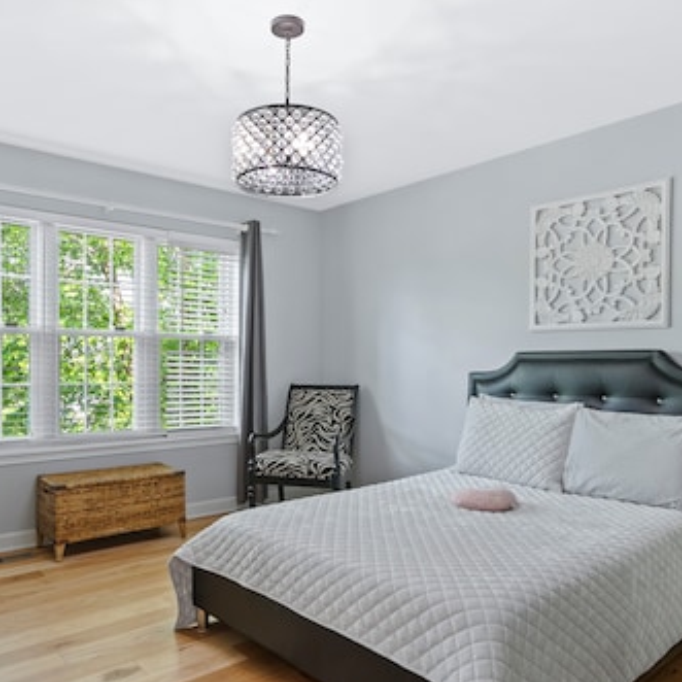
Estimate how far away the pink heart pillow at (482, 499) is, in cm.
277.3
